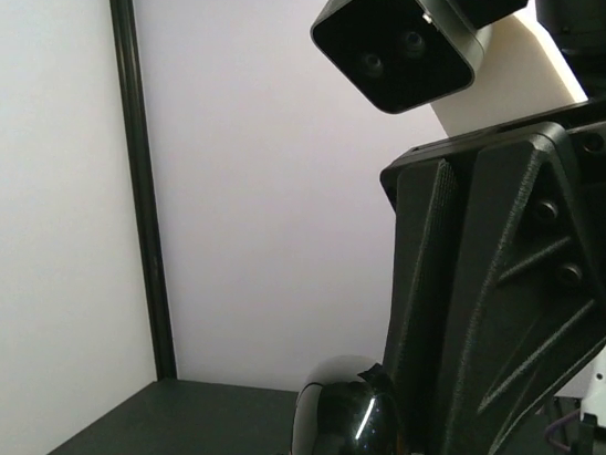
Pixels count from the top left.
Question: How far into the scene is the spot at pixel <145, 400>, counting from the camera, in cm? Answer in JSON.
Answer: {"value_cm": 89.5}

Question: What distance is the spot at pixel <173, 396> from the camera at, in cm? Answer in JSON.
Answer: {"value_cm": 89.6}

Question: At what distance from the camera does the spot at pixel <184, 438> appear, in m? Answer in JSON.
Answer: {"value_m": 0.756}

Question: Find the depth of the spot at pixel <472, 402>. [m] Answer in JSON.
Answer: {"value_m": 0.117}

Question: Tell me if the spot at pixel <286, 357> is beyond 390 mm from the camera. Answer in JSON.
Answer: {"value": true}

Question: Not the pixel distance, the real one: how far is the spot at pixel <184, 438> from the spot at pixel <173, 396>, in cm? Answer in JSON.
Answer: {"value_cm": 15.1}

